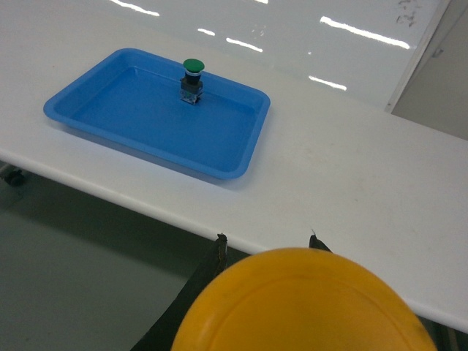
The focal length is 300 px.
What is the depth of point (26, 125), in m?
0.448
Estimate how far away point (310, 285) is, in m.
0.070
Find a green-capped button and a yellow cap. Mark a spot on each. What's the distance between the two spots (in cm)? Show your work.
Green-capped button: pixel (192, 65), depth ≈ 51.2 cm
Yellow cap: pixel (285, 299), depth ≈ 6.8 cm
Offset across the image ≈ 24.8 cm
Depth offset = 51.2 − 6.8 = 44.4 cm
Straight-line distance = √(offset across the image² + depth offset²) = √(24.8² + 44.4²) = 50.9 cm
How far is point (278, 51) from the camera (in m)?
0.720
